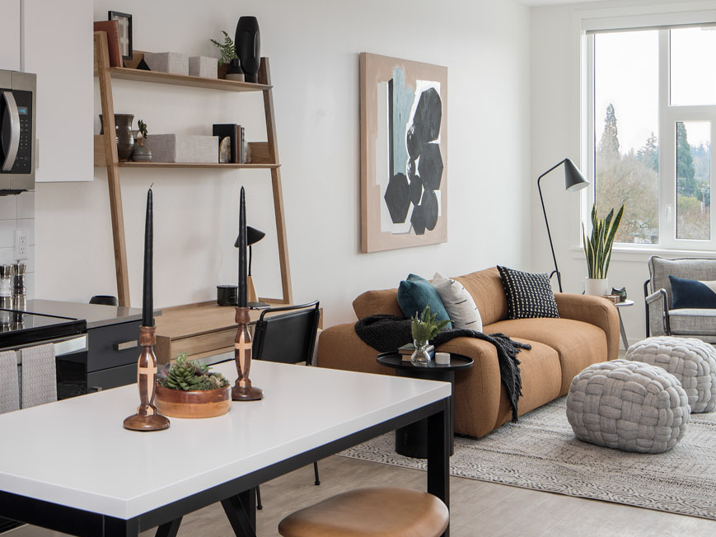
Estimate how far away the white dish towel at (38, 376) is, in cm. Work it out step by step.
Endpoints: (37, 345), (39, 405)
Physical size: about 18.9 cm
Size in pixels = sqrt((39 - 37)^2 + (405 - 345)^2) = 60 px
Focal length: about 1090 px
Depth = focal length * physical size / size in pixels = 1090 * 18.9 / 60 = 343.4 cm
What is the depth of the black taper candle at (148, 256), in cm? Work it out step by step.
Endpoints: (148, 191), (148, 326)
Physical size: about 25.0 cm
Size in pixels = 326 - 191 = 135 px
Depth = focal length * physical size / size in pixels = 1090 * 25.0 / 135 = 201.9 cm
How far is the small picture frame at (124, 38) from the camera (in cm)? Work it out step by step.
Endpoints: (108, 10), (126, 65)
Physical size: about 24.1 cm
Size in pixels = sqrt((126 - 108)^2 + (65 - 10)^2) = 58 px
Depth = focal length * physical size / size in pixels = 1090 * 24.1 / 58 = 452.9 cm
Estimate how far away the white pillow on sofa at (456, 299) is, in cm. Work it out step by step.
Endpoints: (439, 273), (467, 329)
Physical size: about 35.3 cm
Size in pixels = sqrt((467 - 439)^2 + (329 - 273)^2) = 63 px
Depth = focal length * physical size / size in pixels = 1090 * 35.3 / 63 = 610.7 cm
